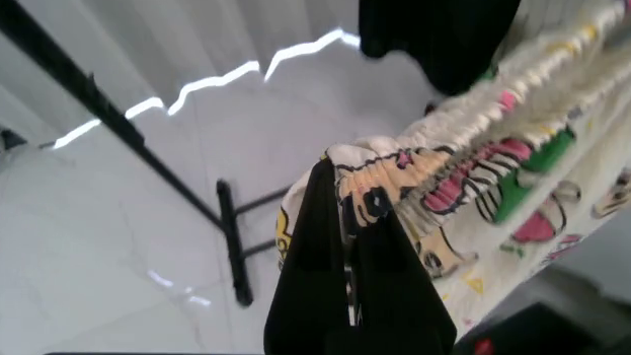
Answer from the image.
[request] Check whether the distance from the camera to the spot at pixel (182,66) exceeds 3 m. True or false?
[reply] False.
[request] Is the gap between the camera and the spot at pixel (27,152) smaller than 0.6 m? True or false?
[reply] False.
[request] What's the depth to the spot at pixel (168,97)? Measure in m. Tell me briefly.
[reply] Roughly 1.32 m from the viewpoint.
